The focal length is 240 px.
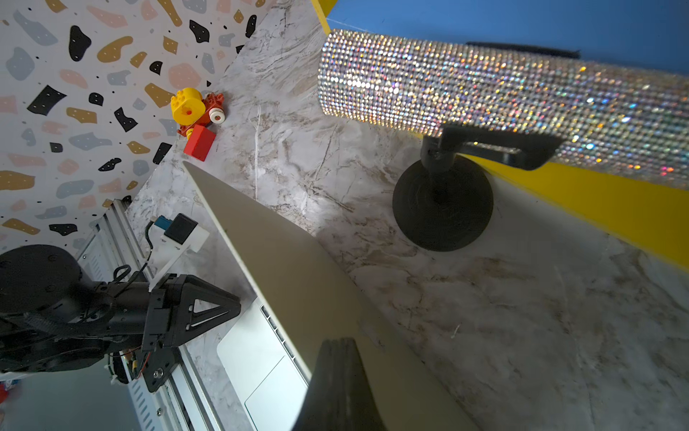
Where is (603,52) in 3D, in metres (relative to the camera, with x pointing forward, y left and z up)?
(0.150, -0.165, 0.093)

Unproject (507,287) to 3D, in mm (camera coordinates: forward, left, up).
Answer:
(254, -178, -73)

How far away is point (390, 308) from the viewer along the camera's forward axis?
29.3 centimetres

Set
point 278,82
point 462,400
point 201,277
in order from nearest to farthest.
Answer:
point 462,400 → point 201,277 → point 278,82

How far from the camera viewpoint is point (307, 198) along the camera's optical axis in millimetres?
374

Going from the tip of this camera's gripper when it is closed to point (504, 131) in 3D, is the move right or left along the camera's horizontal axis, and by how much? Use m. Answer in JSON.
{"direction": "right", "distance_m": 0.070}

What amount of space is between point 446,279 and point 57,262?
37.7 centimetres

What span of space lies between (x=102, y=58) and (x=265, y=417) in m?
0.619

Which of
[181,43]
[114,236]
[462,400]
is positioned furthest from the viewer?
[114,236]

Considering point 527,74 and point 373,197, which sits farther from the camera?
point 373,197

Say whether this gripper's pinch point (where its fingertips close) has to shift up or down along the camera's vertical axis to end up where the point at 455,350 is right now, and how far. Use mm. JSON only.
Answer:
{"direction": "down", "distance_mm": 86}

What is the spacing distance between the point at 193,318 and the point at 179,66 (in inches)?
19.51

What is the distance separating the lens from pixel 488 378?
0.798 feet

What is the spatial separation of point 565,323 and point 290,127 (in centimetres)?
42.9

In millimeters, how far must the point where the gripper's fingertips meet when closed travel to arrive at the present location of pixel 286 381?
272

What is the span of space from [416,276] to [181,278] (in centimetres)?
29.8

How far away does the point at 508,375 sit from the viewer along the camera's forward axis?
0.238 meters

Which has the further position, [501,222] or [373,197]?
[373,197]

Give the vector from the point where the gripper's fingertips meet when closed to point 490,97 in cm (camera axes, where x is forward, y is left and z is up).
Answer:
(0.6, -6.2, 9.6)

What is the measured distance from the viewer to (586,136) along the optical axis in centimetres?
9.6

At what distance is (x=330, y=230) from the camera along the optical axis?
348 mm

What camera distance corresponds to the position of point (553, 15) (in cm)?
16.5

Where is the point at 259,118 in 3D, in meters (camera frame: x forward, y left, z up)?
(0.455, 0.151, 0.168)

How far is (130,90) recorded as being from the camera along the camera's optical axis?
48.6 cm

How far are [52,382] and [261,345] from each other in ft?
1.740

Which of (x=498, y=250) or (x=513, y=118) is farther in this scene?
(x=498, y=250)

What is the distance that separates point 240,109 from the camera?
0.482m
